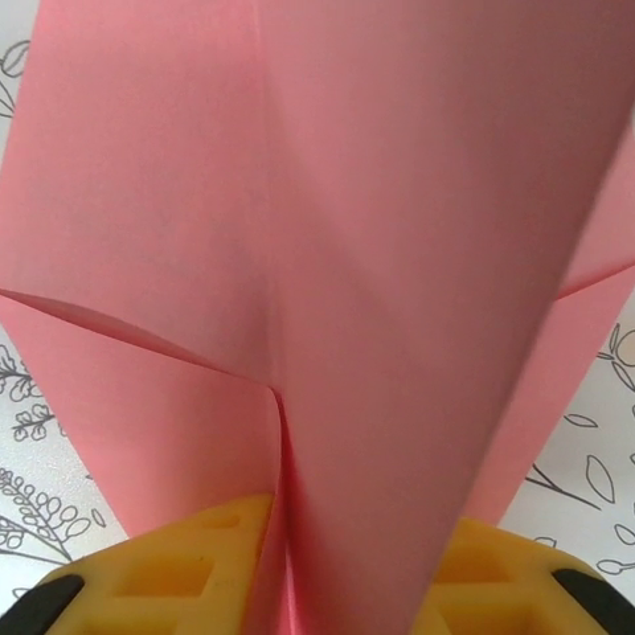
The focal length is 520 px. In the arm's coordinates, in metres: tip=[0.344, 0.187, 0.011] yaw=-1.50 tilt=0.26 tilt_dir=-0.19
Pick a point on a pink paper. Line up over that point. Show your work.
Pink paper: pixel (176, 212)
Going straight down, the gripper lands at: (314, 513)
Gap right in the image ~ -0.020 m
Gap up in the image ~ 0.054 m
Image right, in the arm's axes = (cos(yaw), sin(yaw)) = (cos(-1.50), sin(-1.50)) = (0.071, -0.997)
Image up, in the arm's axes = (-sin(yaw), cos(yaw)) = (0.997, 0.071)
Move = gap right * image right + gap up * image up = -0.020 * (0.071, -0.997) + 0.054 * (0.997, 0.071) = (0.052, 0.024) m
Target = tip + move = (0.344, 0.187) + (0.052, 0.024) = (0.396, 0.211) m
Distance to move = sqrt(0.052**2 + 0.024**2) = 0.057 m
Lined up before the move (within 0.02 m)? 0.057 >= 0.02, so no
